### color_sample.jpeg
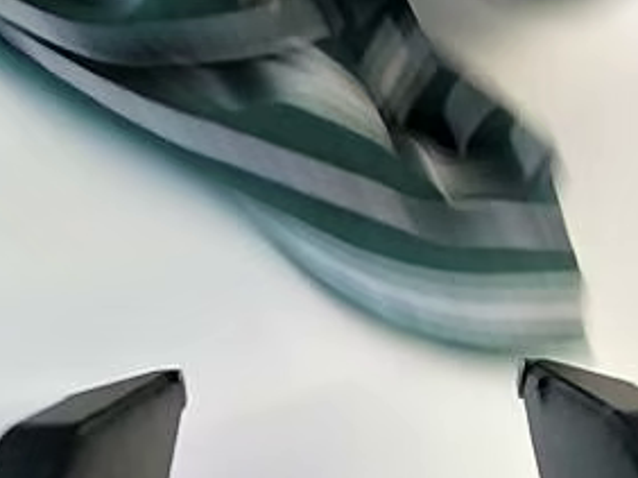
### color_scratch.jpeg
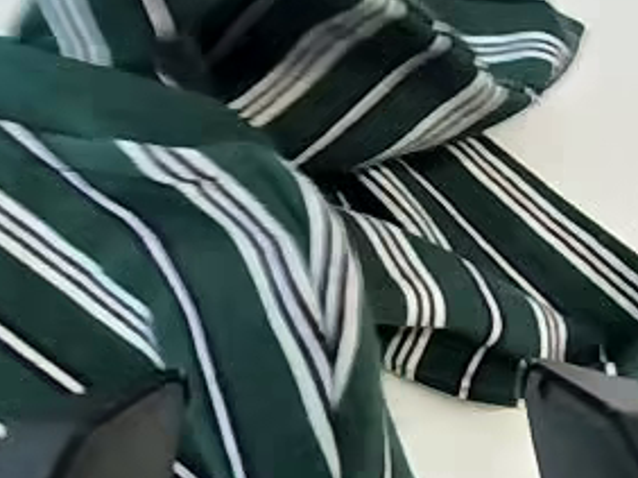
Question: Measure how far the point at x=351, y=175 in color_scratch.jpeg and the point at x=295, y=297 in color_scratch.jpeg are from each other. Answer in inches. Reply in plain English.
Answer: The distance from the point at x=351, y=175 in color_scratch.jpeg to the point at x=295, y=297 in color_scratch.jpeg is 4.3 in.

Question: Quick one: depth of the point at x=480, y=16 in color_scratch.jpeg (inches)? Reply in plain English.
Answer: Seen from the camera, the point at x=480, y=16 in color_scratch.jpeg lies at a depth of 9.8 in.

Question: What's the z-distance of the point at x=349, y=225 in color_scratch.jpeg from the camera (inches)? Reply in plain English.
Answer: From the lens, the point at x=349, y=225 in color_scratch.jpeg is about 8.0 in away.

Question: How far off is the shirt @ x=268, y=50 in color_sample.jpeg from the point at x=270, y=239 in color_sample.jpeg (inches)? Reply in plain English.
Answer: Straight-line distance, the point at x=270, y=239 in color_sample.jpeg to the shirt @ x=268, y=50 in color_sample.jpeg: 2.0 in.

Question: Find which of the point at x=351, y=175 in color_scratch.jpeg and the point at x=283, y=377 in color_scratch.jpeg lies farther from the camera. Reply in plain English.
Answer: Between the point at x=351, y=175 in color_scratch.jpeg and the point at x=283, y=377 in color_scratch.jpeg, the one lying at greater depth is the point at x=351, y=175 in color_scratch.jpeg.

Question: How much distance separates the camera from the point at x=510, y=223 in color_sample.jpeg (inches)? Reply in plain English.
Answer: The camera is separated from the point at x=510, y=223 in color_sample.jpeg by 7.1 in.

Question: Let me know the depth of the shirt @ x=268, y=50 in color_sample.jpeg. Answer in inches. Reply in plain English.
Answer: The shirt @ x=268, y=50 in color_sample.jpeg has a depth from the camera of 7.5 in.

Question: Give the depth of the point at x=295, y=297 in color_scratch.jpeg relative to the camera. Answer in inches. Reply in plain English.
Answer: The range from the camera to the point at x=295, y=297 in color_scratch.jpeg is 4.6 in.

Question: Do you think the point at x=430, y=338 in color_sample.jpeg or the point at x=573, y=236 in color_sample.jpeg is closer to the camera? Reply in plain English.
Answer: Of the two, the point at x=430, y=338 in color_sample.jpeg and the point at x=573, y=236 in color_sample.jpeg, the one nearest the camera is the point at x=430, y=338 in color_sample.jpeg.

